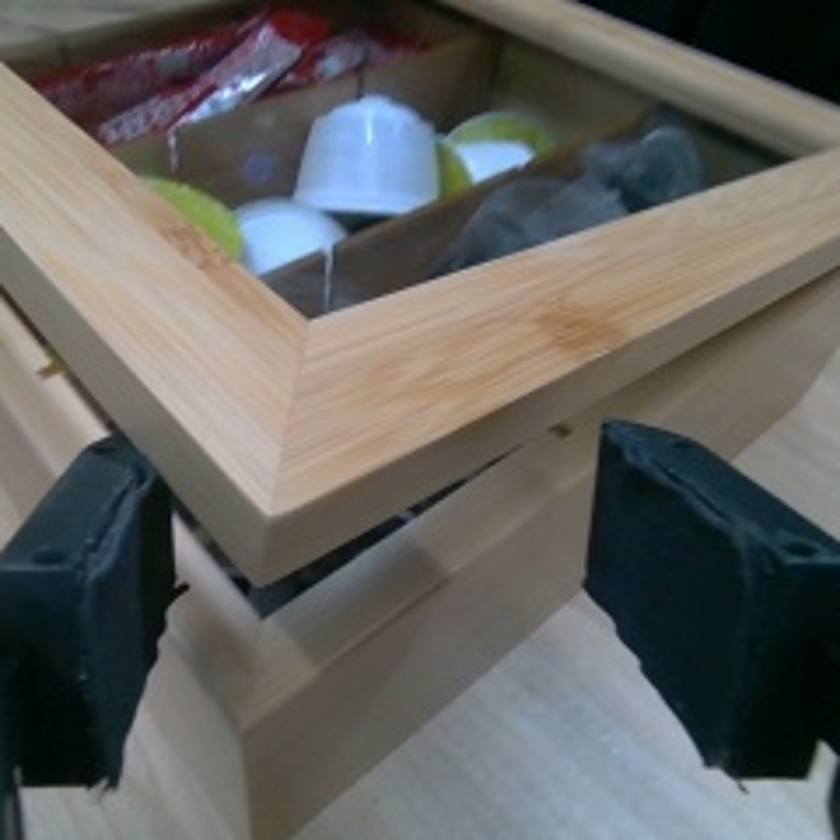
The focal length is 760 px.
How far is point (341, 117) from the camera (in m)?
0.225
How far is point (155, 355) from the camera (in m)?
0.086
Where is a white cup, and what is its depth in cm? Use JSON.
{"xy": [365, 173], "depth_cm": 22.0}
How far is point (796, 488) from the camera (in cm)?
23.2
